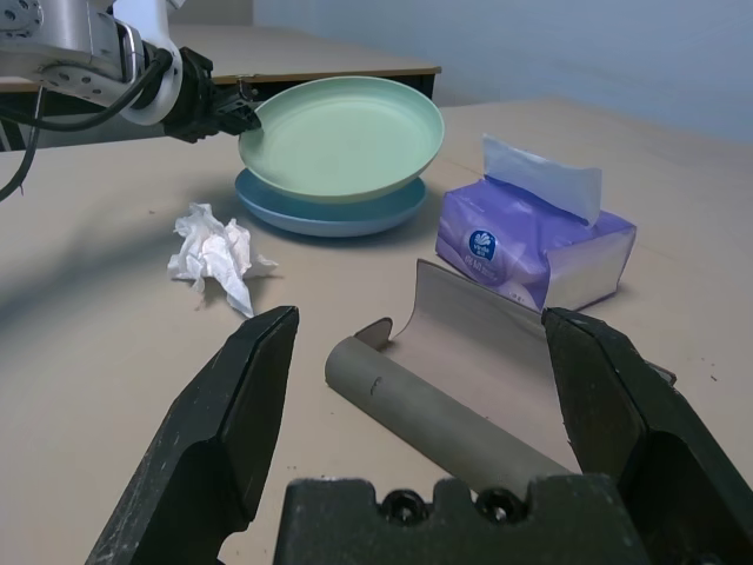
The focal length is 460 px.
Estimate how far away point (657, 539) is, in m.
0.075
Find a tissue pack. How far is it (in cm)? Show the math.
Pixel: (526, 247)
Edges: (443, 203), (627, 258)
Span in the image = sqrt((627 - 443)^2 + (258 - 203)^2) = 192 px
True span ≈ 14.5 cm
Distance from the camera = focal length * true span / span in the image = 460 * 14.5 / 192 = 34.7 cm
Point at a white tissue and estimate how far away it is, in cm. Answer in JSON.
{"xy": [571, 188], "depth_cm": 31.2}
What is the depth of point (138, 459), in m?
0.209
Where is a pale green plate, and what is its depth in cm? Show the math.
Pixel: (341, 138)
Edges: (240, 140), (441, 140)
Span in the image = 441 - 240 = 201 px
True span ≈ 18.3 cm
Distance from the camera = focal length * true span / span in the image = 460 * 18.3 / 201 = 41.9 cm
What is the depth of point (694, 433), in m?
0.073
